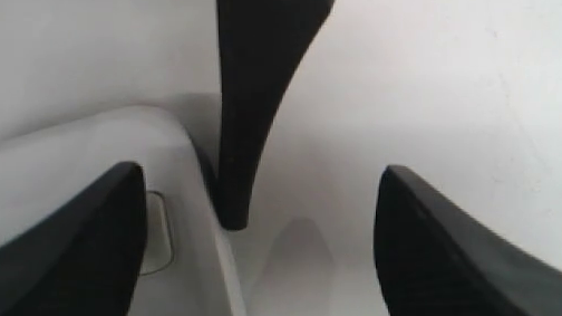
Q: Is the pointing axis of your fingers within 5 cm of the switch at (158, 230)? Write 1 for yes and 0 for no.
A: 1
